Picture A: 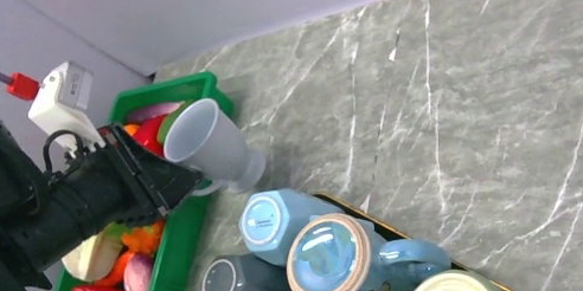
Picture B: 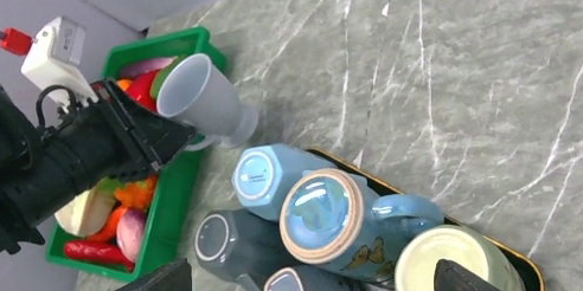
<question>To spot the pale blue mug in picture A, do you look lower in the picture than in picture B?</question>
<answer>yes</answer>
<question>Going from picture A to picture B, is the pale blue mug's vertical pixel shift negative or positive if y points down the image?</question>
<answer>negative</answer>
